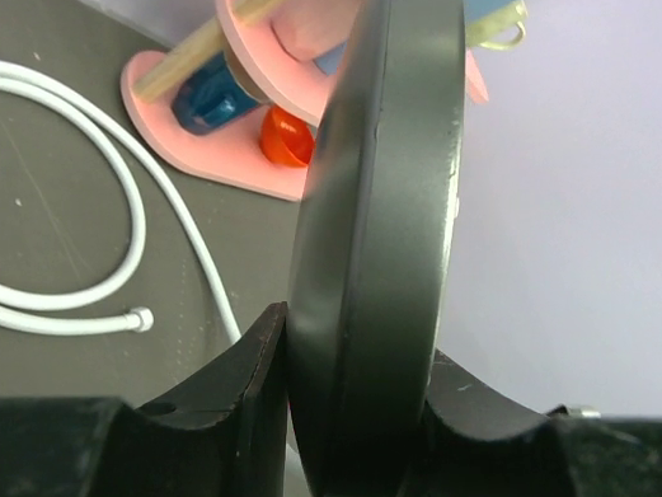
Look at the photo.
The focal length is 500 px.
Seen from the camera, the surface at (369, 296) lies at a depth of 0.077 m.
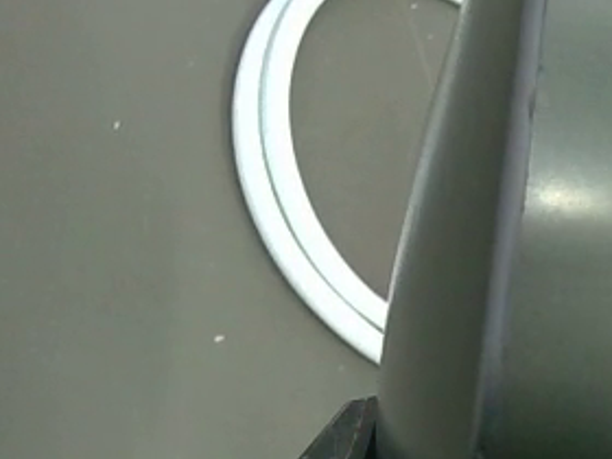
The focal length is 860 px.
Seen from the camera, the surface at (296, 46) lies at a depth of 0.445 m.
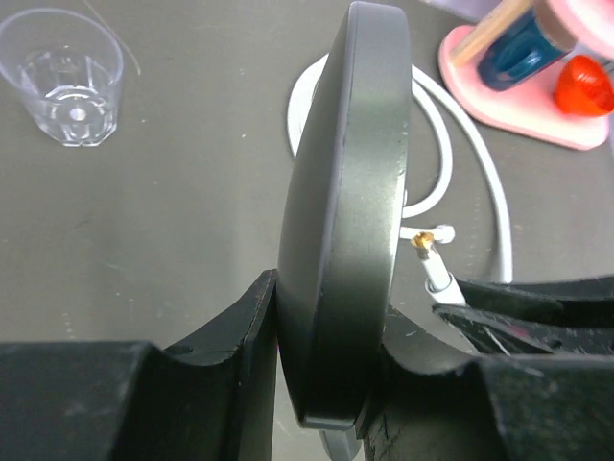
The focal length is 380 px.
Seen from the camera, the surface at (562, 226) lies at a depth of 0.615 m.
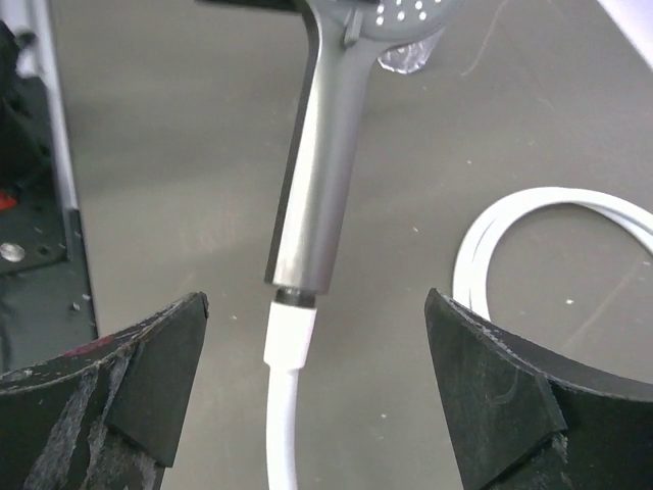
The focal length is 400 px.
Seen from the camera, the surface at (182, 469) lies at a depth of 0.281 m.
